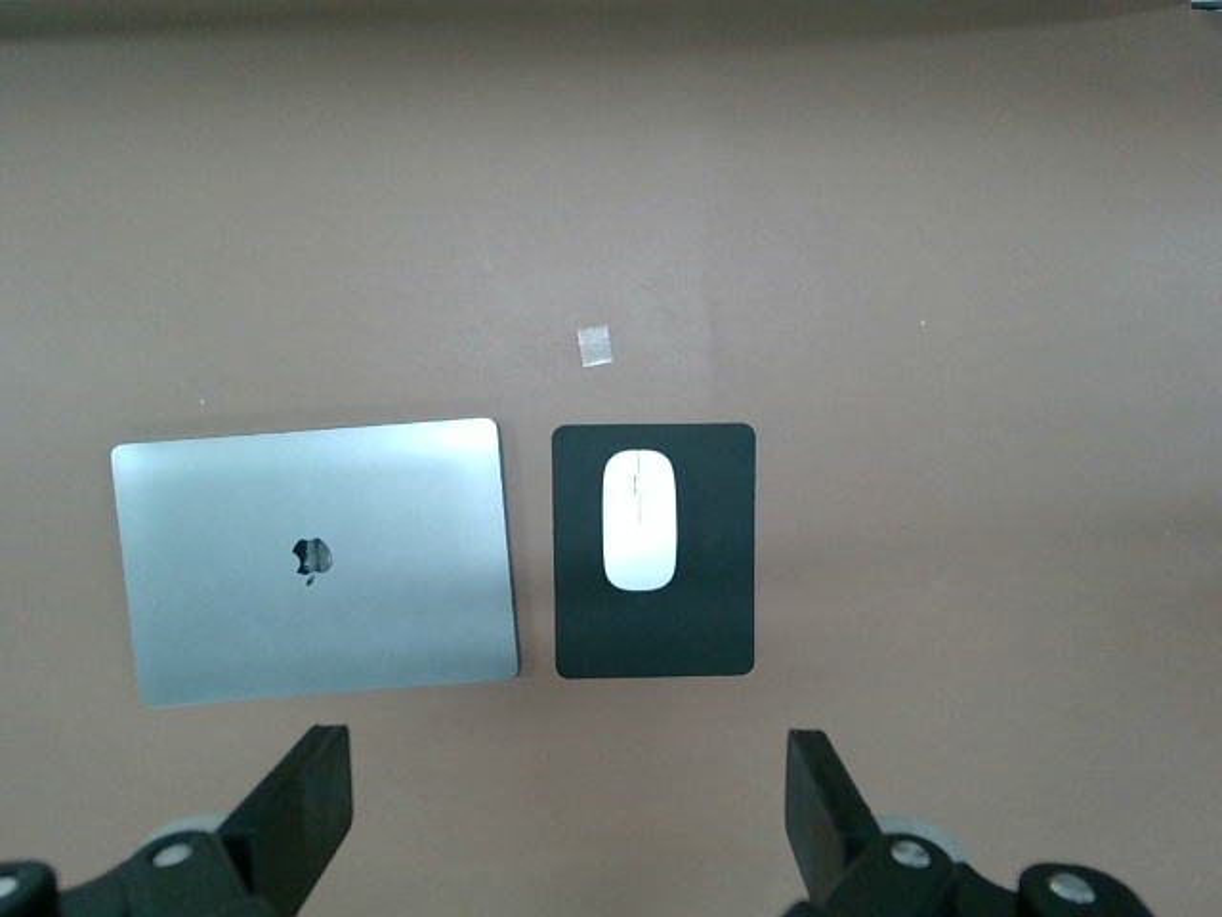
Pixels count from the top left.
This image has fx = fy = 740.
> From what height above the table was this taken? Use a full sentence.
The lens's height over the table is 59.6 centimetres.
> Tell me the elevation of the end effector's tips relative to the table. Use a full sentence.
To bring its tips level with the table, the hand must descend 43.6 centimetres.
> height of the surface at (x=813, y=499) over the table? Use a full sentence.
The surface at (x=813, y=499) is 0.0 centimetres above the table.
